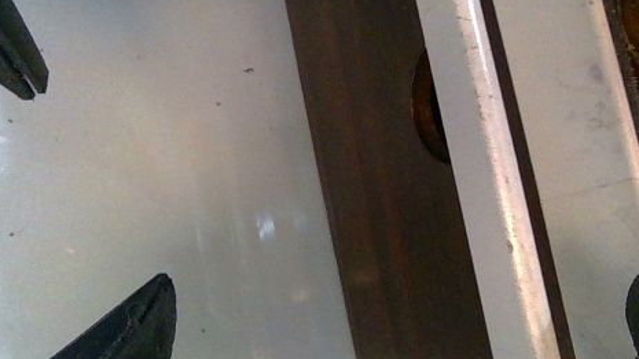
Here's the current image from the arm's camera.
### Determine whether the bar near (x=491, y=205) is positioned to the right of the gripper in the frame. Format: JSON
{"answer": true}

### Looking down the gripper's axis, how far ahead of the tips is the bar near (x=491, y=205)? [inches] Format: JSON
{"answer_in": 0.7}

